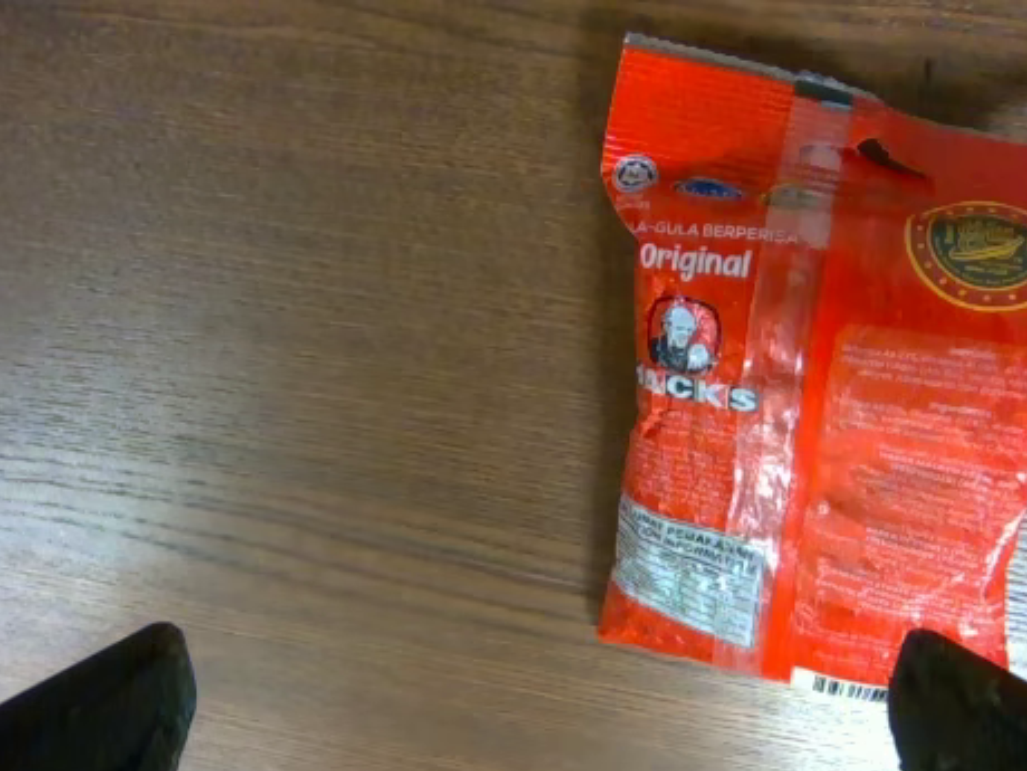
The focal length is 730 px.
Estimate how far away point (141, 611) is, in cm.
25.4
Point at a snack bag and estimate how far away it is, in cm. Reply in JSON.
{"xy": [898, 267], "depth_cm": 13.9}
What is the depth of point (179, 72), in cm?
18.8
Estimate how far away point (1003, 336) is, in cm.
13.4
